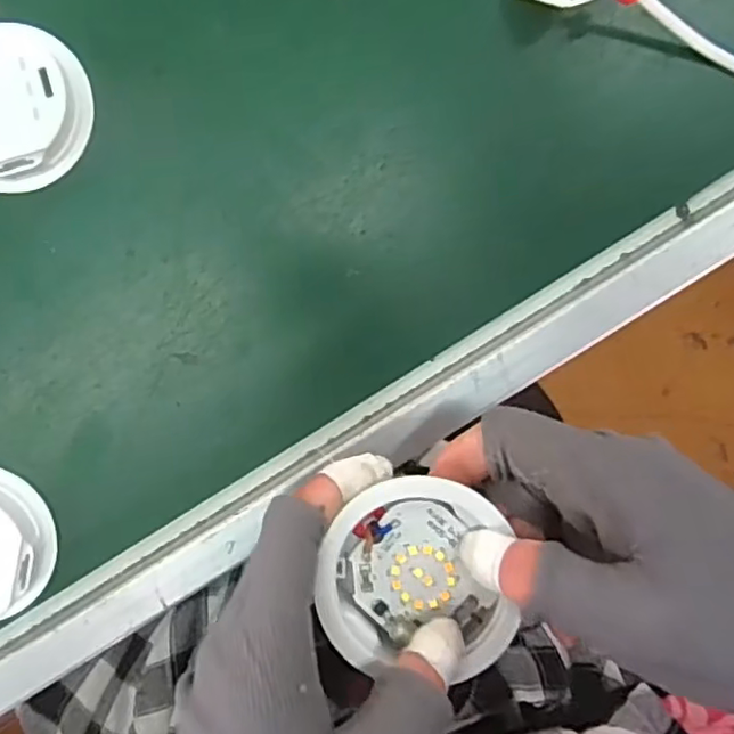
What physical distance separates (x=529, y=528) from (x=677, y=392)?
104.2 cm

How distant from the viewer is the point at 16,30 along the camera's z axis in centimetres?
26.9

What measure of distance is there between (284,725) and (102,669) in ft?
0.966

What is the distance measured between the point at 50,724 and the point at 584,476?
1.345 ft

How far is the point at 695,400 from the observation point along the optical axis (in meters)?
1.218

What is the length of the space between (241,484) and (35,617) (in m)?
0.118

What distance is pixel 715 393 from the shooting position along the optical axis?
1.222 metres

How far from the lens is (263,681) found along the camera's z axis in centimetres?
21.9

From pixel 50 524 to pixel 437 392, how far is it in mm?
188

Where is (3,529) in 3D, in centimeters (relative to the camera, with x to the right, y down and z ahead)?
(-15.9, 6.9, 29.3)

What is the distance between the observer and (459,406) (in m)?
0.324

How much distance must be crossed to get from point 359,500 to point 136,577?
13.2cm

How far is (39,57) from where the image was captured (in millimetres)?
268

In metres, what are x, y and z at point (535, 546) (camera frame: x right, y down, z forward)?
(0.051, 0.055, 0.238)

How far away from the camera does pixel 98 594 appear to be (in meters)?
0.325

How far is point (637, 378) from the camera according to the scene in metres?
1.204

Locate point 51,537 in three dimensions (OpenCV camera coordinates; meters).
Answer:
(-0.148, 0.078, 0.317)

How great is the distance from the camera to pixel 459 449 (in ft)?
0.874
